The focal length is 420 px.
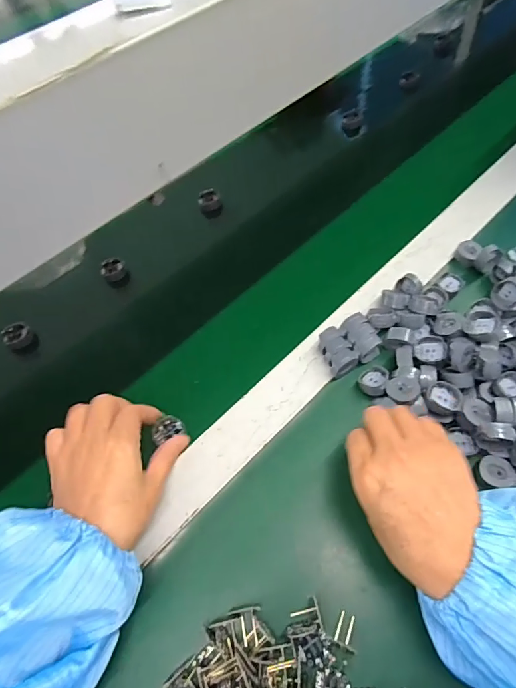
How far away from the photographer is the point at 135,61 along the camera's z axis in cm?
16.5

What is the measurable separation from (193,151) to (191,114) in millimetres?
16

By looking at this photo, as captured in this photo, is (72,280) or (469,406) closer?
(469,406)

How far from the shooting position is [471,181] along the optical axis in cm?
54.7

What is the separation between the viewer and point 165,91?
0.602 feet

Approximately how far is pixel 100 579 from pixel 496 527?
24.8cm

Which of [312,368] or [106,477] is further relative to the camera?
[312,368]

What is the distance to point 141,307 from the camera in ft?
2.966

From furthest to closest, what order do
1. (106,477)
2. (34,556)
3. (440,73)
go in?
(440,73), (106,477), (34,556)

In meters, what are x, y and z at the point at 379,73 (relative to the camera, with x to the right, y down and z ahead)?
(0.300, -0.667, 1.047)

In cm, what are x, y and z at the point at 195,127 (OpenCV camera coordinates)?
(-3.0, -10.3, 20.3)

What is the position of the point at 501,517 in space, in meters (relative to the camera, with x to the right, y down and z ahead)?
(0.155, 0.110, 0.270)

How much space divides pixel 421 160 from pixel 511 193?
4.65 inches

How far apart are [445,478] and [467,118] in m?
0.563

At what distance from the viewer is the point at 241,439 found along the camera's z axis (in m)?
0.384

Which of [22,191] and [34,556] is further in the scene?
[34,556]

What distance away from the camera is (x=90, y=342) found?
0.860 metres

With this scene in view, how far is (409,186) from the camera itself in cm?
53.8

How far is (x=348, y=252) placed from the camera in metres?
0.495

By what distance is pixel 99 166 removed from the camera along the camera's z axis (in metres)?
0.176

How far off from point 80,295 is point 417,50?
0.995 m

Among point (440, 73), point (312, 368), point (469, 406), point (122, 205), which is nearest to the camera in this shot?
point (122, 205)

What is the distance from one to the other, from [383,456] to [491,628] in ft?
0.351
